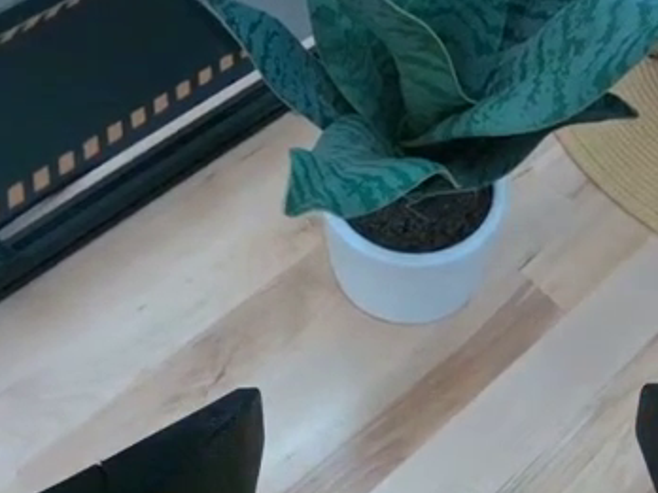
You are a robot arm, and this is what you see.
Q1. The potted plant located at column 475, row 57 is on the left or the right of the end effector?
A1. Right

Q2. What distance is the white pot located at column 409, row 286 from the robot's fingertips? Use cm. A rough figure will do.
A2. Approx. 20 cm

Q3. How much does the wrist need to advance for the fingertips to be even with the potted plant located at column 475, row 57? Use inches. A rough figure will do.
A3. Approx. 6 in

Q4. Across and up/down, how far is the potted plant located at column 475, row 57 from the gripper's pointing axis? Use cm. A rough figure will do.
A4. Right by 2 cm, then up by 7 cm

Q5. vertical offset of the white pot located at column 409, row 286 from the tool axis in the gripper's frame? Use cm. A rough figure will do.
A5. Down by 4 cm

